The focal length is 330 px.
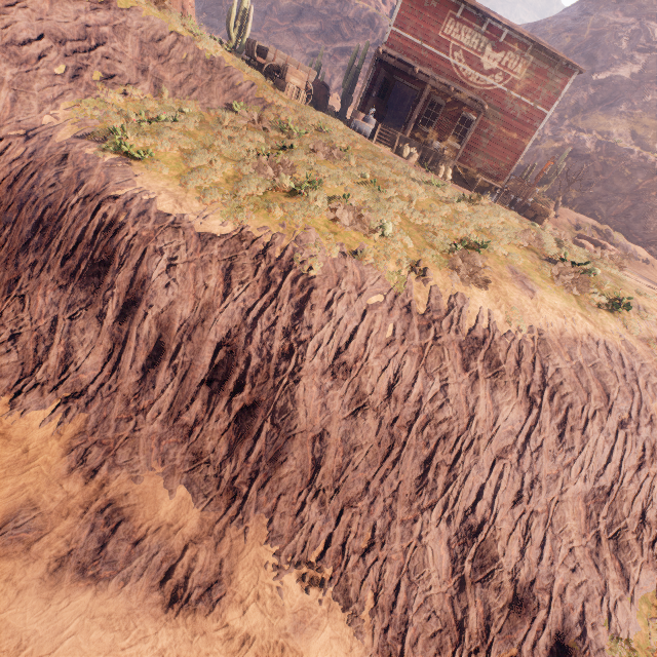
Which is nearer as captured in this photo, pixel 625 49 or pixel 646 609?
pixel 646 609

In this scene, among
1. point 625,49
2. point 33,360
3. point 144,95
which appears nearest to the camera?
point 33,360

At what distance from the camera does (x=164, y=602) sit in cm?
580

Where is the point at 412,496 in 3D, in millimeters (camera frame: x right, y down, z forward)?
(1849, 3710, 7262)

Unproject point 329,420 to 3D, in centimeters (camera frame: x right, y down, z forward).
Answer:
(1, 206, 737)

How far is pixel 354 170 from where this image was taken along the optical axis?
12211 millimetres

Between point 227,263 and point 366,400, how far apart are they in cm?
447

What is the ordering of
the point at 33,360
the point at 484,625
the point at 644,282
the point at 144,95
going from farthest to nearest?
the point at 644,282, the point at 144,95, the point at 33,360, the point at 484,625

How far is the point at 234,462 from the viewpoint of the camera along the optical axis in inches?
294

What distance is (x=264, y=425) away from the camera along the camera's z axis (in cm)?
742

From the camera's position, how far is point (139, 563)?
6.05m

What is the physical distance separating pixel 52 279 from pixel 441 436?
9710 millimetres

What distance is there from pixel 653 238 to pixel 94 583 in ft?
126

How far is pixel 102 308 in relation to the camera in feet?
24.7

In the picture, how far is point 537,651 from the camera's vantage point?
670 centimetres

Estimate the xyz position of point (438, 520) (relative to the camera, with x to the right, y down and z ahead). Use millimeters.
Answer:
(2429, 4237, 7230)

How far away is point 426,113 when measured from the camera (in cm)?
2542

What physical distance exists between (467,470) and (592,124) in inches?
1839

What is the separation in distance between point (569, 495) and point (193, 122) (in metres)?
15.5

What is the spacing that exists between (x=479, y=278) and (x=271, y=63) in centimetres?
1427

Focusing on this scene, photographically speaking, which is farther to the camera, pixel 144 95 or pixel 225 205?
pixel 144 95

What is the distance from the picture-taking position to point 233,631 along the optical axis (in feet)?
19.1
